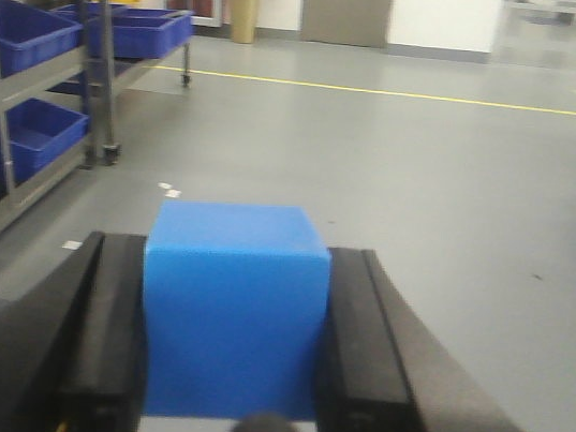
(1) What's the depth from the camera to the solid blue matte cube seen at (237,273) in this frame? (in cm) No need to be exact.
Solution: 10 cm.
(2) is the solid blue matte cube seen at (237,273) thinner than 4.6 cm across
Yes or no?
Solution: Yes.
